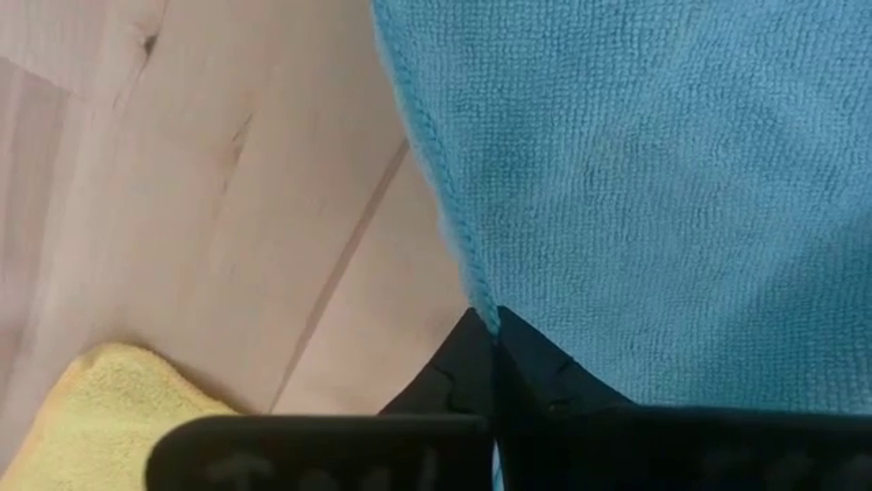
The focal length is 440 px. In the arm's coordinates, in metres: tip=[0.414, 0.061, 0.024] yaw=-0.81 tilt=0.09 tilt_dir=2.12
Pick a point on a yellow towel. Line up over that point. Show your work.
Yellow towel: pixel (119, 400)
Where the gripper would land: (480, 282)
Error right in the picture ≈ -0.132 m
Error up in the picture ≈ -0.055 m
Picture right, in the arm's axes = (cos(yaw), sin(yaw)) = (cos(-0.81), sin(-0.81)) = (0.689, -0.724)
Picture up, in the arm's axes = (-sin(yaw), cos(yaw)) = (0.724, 0.689)
Move = error right × picture right + error up × picture up = -0.132 × (0.689, -0.724) + (-0.055) × (0.724, 0.689) = (-0.131, 0.058) m
Goal = tip + move = (0.414, 0.061) + (-0.131, 0.058) = (0.283, 0.119) m
Distance to move = √((-0.131)² + 0.058²) = 0.143 m
Already lined up (within 0.02 m)? 0.143 ≥ 0.02, so no
